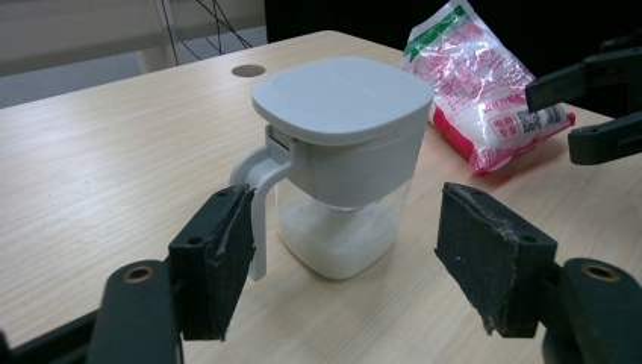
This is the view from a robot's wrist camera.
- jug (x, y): [341, 137]
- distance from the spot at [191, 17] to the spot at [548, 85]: 1674mm
